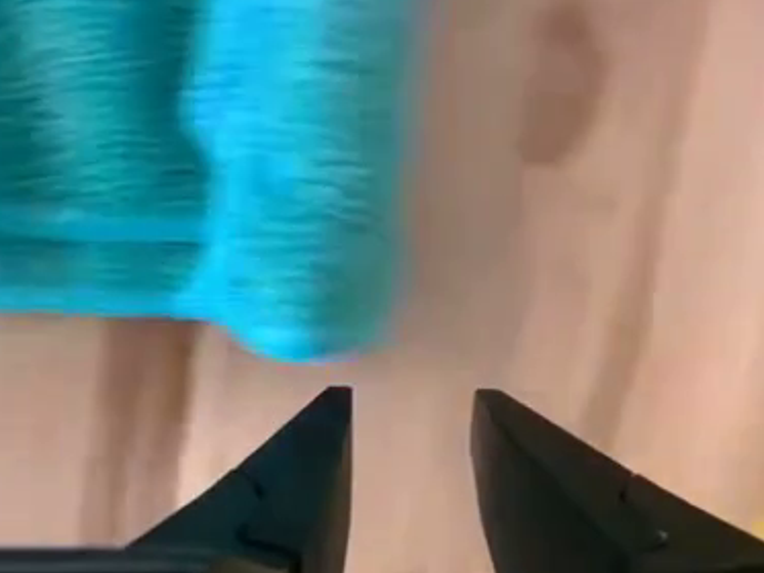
fingers to the teal towel near (64,123) forward along the gripper's axis - 10 mm
L/R of the teal towel near (64,123) w.r.t. gripper - left
gripper-frame up/down to the teal towel near (64,123) - 47 mm up
